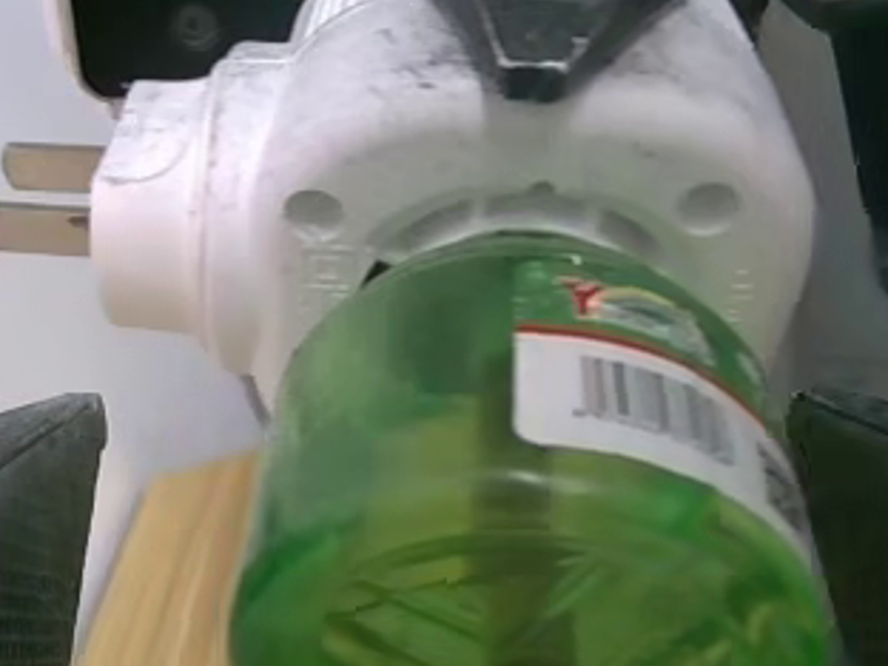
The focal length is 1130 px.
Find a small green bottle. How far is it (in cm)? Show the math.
Location: (530, 601)
Edge pixels: (264, 474), (821, 593)
Span in pixels = sqrt((821 - 264)^2 + (593 - 474)^2) = 570 px
Physical span: about 4.1 cm
Depth = focal length * physical span / span in pixels = 1130 * 4.1 / 570 = 8.1 cm
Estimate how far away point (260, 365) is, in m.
0.12
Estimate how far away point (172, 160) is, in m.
0.11
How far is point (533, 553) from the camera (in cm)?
7.5
